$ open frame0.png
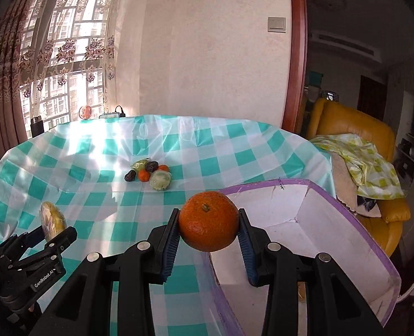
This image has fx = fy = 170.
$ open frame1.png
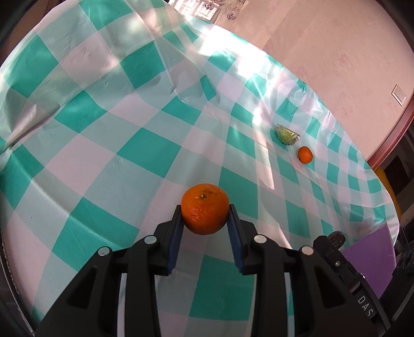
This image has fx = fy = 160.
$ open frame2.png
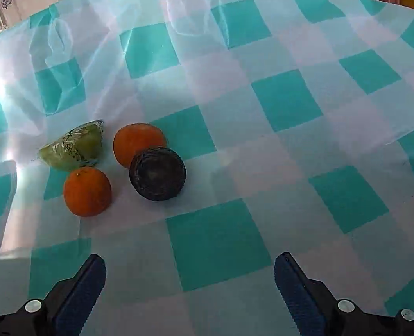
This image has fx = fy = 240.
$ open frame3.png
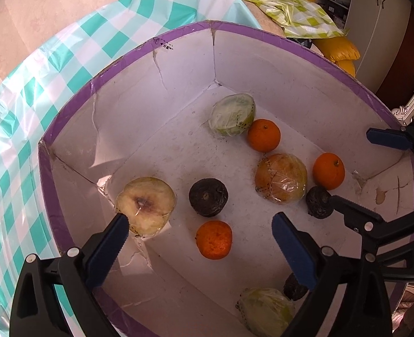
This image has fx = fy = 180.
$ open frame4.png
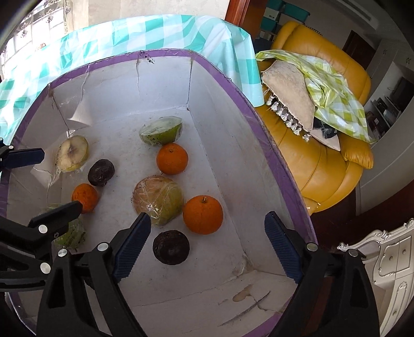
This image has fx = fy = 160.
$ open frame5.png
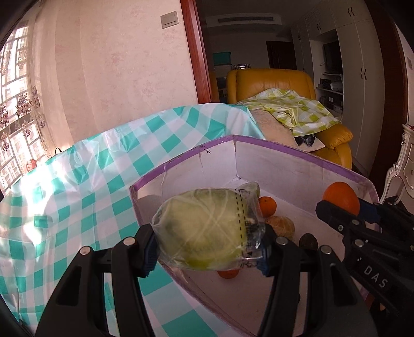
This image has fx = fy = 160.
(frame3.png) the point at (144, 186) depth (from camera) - 6.7 in
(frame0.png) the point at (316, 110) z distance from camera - 44.9 in
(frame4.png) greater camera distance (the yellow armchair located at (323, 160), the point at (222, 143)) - The yellow armchair located at (323, 160)
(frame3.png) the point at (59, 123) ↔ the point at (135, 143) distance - 4.3 in
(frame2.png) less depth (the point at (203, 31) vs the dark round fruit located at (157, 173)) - The dark round fruit located at (157, 173)
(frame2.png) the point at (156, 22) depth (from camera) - 8.9 in
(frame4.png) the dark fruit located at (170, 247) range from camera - 5.6 in
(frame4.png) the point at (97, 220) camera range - 6.3 in
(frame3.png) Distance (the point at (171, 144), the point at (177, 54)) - 4.6 in
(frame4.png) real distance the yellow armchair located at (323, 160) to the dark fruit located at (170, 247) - 30.4 in
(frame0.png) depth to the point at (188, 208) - 4.0 in
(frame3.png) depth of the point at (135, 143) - 8.4 in
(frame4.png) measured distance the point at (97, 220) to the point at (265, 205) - 7.6 in
